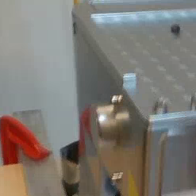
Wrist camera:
Operator: I want to know how far the red clamp at (21, 139) is from the camera.
Robot: 75.2 centimetres
Operator: What's the z-distance of the surface at (56, 129) from the camera?
Robot: 138.7 centimetres
Operator: From the camera, how far is the surface at (171, 181)?
Robot: 32.1 centimetres
